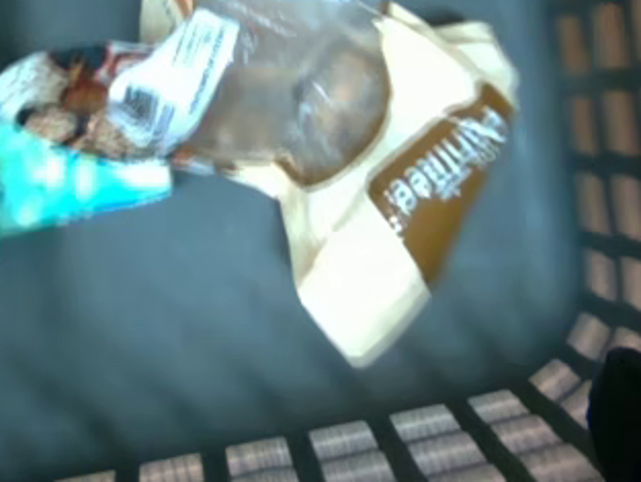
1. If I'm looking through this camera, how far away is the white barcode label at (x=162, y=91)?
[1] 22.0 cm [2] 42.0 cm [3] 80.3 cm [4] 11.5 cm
[1]
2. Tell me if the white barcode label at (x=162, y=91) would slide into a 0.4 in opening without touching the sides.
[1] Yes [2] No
[2]
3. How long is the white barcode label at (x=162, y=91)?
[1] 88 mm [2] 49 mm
[2]
